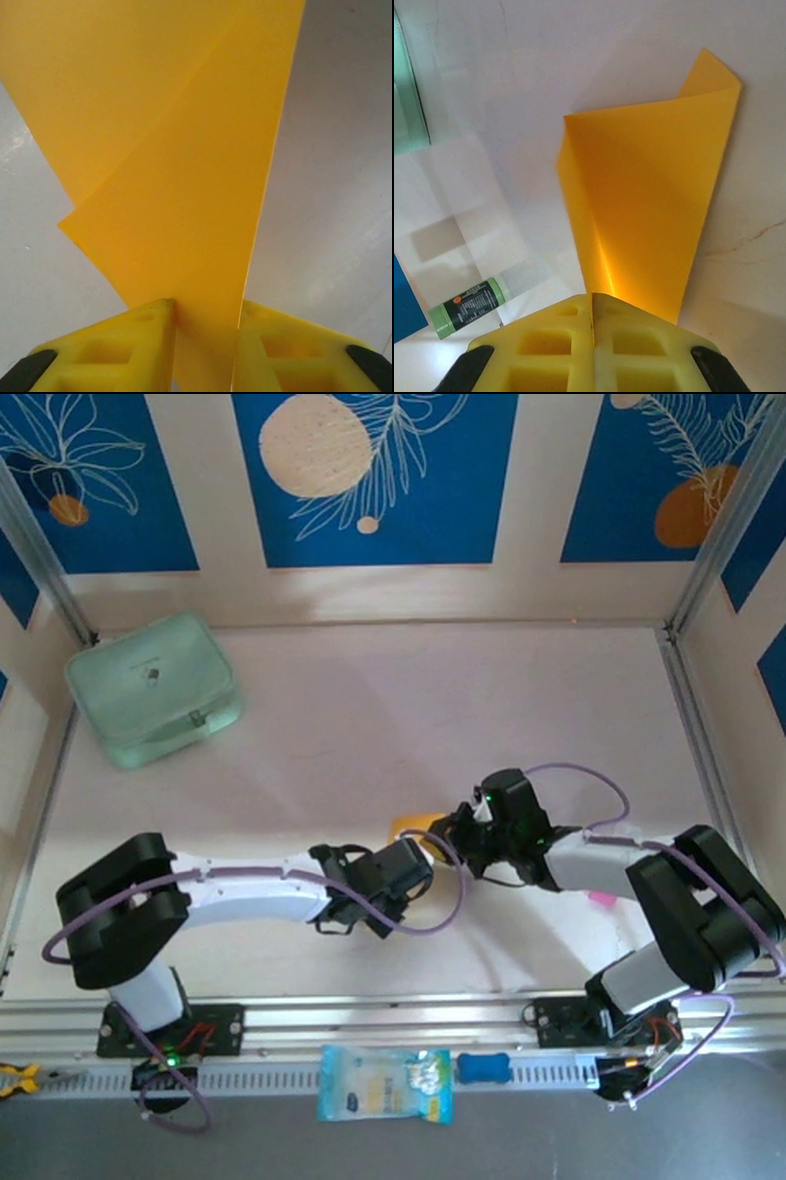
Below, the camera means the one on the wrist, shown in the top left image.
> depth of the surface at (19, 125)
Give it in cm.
About 11.4 centimeters from the camera.
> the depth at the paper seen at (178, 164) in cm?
Around 10.5 centimeters.
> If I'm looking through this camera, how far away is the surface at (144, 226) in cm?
Somewhere near 10.7 centimeters.
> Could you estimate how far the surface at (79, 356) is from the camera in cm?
6.3 centimeters from the camera.
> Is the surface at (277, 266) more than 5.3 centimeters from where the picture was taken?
Yes
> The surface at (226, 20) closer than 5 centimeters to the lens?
No
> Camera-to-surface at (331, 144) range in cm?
Approximately 10.4 centimeters.
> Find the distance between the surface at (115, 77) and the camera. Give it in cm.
I'd estimate 10.8 centimeters.
